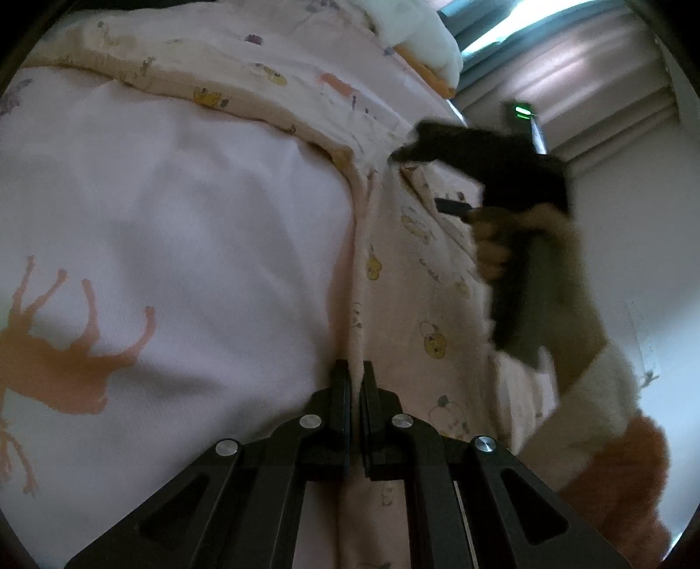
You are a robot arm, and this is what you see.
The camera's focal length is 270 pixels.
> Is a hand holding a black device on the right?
Yes, a hand is gripping one.
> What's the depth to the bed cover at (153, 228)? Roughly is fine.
9 centimetres
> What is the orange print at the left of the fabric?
A four-legged animal, seen upside down
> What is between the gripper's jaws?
The edge of a pale printed fabric
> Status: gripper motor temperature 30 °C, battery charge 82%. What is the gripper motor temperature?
30 °C
